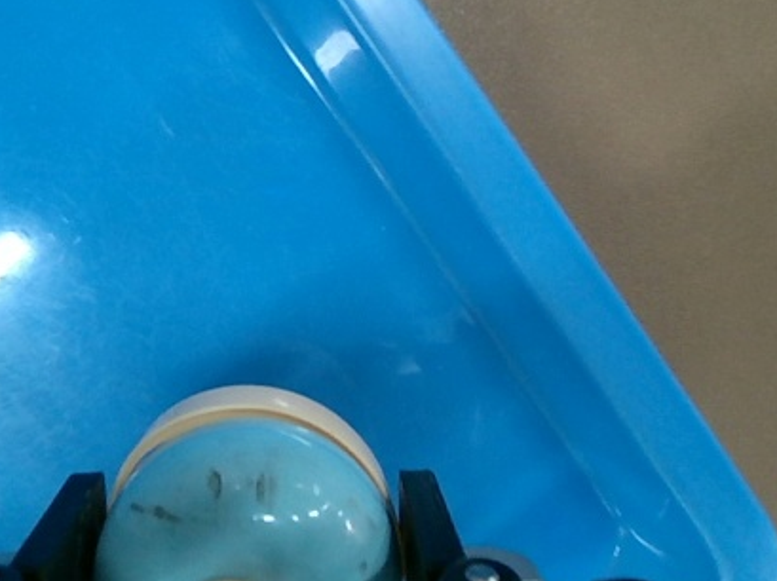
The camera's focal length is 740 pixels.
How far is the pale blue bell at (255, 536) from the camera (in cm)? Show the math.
True span ≈ 5.1 cm
Edge pixels: (101, 536), (396, 536)
Span in the image = 396 - 101 = 295 px
Depth = focal length × true span / span in the image = 740 × 5.1 / 295 = 12.8 cm
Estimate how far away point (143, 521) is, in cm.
12.1
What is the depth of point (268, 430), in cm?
13.1
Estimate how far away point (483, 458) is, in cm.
17.9
